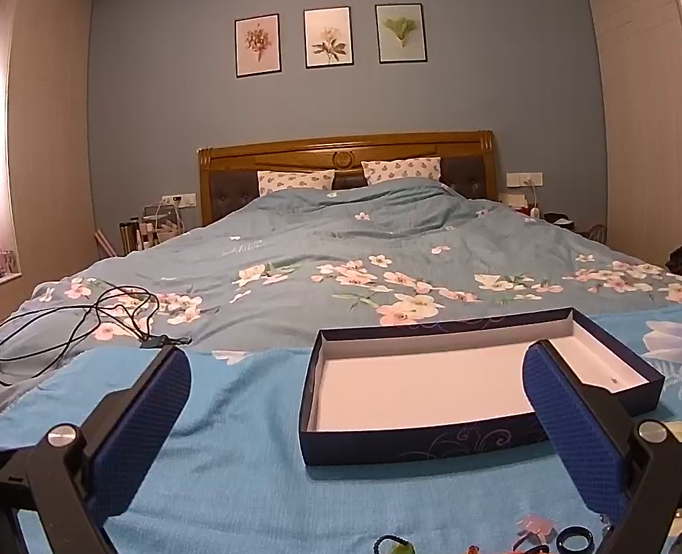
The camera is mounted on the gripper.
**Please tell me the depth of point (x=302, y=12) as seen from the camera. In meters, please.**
2.190 m

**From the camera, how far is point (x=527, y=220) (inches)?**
61.3 in

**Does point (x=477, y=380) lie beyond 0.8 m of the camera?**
No

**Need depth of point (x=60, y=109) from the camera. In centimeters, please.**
213.9 cm

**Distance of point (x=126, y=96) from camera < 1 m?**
No

